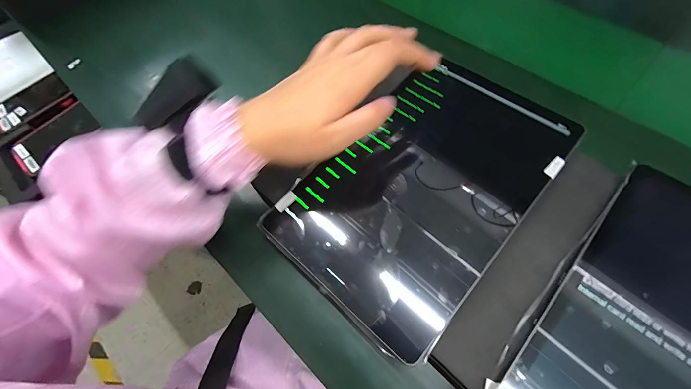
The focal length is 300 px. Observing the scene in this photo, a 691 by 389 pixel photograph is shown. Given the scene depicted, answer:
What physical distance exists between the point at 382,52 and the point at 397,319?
19.1 cm

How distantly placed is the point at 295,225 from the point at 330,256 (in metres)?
0.041

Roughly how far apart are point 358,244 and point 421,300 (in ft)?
0.210

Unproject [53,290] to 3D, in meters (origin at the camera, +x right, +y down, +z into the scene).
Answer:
(-0.199, 0.065, 0.207)

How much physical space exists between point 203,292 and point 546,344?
1.055 meters

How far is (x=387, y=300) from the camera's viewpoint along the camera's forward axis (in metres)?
0.226

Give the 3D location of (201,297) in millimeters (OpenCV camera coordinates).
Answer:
(-489, 350, 1029)

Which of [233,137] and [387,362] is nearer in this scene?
[233,137]

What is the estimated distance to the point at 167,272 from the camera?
1052 millimetres

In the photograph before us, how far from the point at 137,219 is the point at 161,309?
96.4 centimetres

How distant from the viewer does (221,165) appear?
0.212 metres

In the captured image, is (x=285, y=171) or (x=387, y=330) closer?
(x=387, y=330)

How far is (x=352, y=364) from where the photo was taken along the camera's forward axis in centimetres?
24.2

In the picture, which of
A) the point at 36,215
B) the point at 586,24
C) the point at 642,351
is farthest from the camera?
the point at 586,24

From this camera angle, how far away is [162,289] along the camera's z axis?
99.8 centimetres

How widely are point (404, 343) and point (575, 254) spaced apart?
0.145m

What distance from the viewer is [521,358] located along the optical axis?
0.205 m

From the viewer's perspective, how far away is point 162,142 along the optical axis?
227 mm

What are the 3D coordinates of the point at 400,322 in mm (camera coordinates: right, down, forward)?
(40, 93, 220)

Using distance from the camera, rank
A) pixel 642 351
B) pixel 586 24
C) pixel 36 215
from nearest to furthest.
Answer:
1. pixel 642 351
2. pixel 36 215
3. pixel 586 24

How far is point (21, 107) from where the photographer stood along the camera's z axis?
0.450 metres

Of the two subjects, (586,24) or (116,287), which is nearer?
(116,287)

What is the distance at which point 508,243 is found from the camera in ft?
0.778
